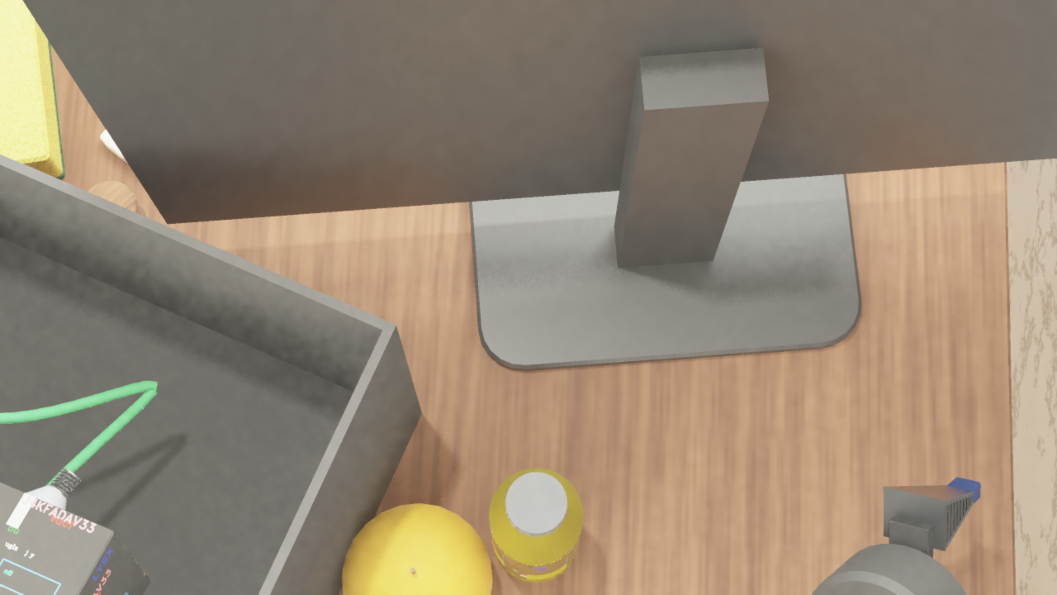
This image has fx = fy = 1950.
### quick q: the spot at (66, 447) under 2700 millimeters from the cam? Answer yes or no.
yes

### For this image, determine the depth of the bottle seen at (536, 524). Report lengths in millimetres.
947

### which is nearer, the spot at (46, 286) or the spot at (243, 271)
spot at (243, 271)

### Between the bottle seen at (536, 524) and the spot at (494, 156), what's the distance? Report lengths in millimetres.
187

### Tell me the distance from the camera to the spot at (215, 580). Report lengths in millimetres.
1084

